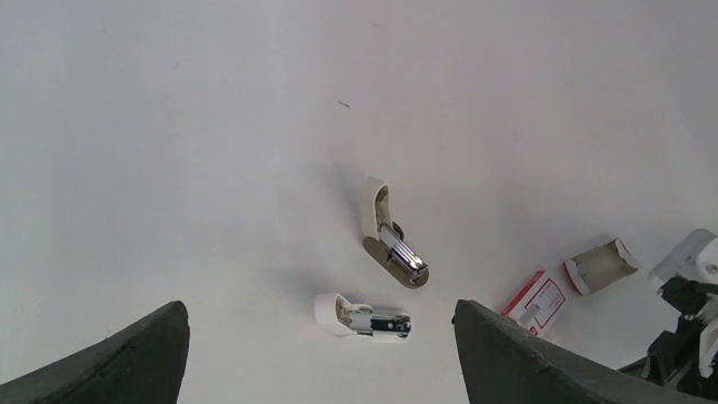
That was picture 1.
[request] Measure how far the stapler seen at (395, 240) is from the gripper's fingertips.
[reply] About 26.6 centimeters from the stapler seen at (395, 240).
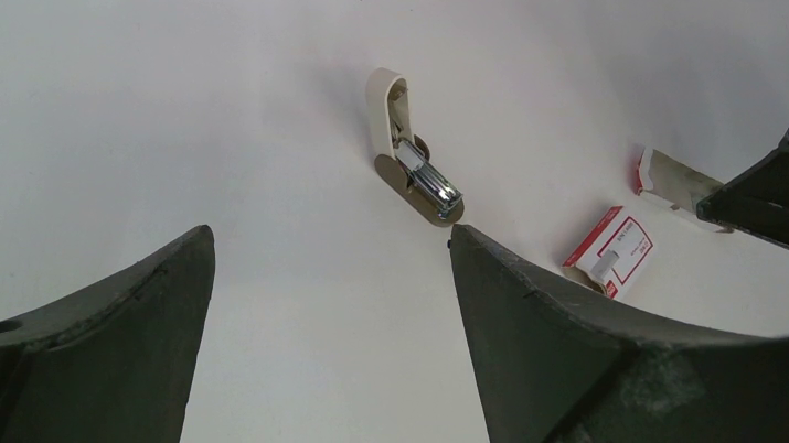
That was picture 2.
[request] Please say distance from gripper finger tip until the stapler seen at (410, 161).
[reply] I'd put it at 15.9 centimeters.
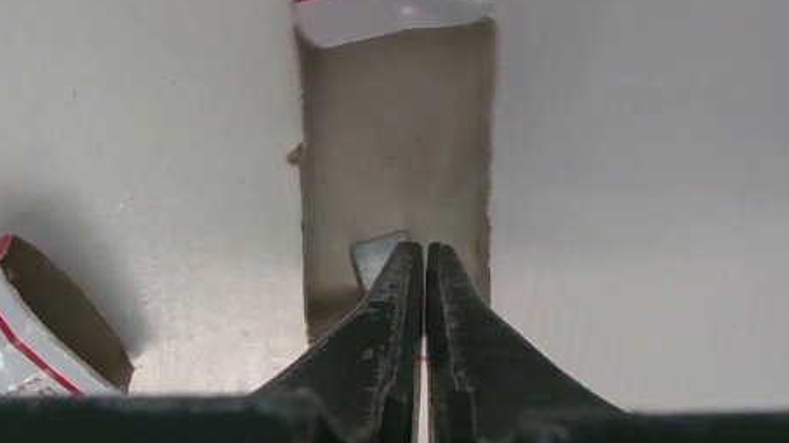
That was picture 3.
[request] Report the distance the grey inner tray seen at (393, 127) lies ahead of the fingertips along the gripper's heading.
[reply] Something like 2.3 centimeters.
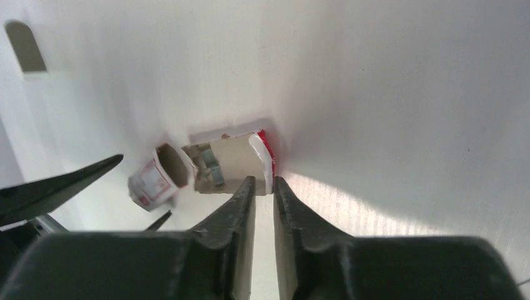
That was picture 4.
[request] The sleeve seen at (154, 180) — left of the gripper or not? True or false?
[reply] true
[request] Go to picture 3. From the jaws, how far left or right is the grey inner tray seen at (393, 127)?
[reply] Close to 0.6 centimeters to the left.
